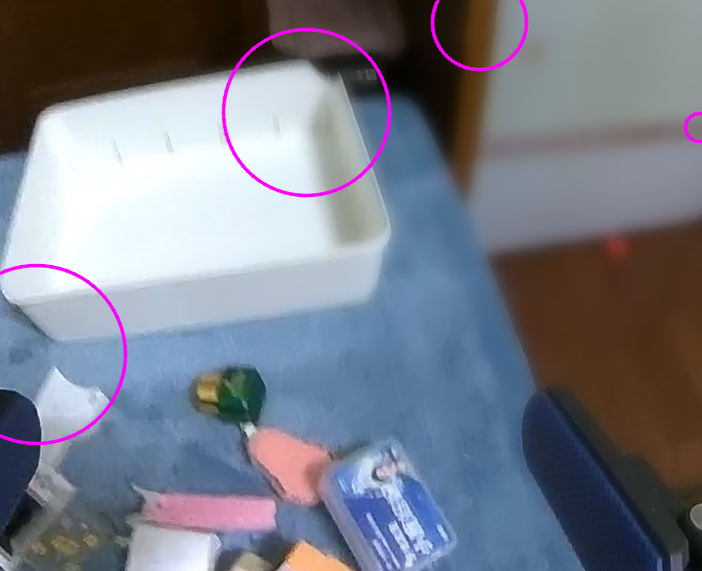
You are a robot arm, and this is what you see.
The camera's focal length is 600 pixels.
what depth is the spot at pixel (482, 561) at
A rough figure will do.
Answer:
approx. 37 centimeters
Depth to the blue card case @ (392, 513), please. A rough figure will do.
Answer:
approx. 36 centimeters
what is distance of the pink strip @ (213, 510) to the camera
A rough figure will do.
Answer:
approx. 38 centimeters
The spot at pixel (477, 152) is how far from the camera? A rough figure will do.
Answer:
approx. 108 centimeters
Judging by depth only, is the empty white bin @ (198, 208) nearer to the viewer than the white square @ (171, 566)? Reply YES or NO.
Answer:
NO
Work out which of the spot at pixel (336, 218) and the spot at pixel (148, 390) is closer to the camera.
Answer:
the spot at pixel (148, 390)
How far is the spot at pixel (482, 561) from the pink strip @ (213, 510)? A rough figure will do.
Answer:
approx. 19 centimeters
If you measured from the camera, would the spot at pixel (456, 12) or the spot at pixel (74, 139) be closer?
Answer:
the spot at pixel (74, 139)
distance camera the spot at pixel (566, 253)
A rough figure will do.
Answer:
approx. 136 centimeters
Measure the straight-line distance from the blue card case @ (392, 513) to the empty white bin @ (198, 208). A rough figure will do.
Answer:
approx. 35 centimeters
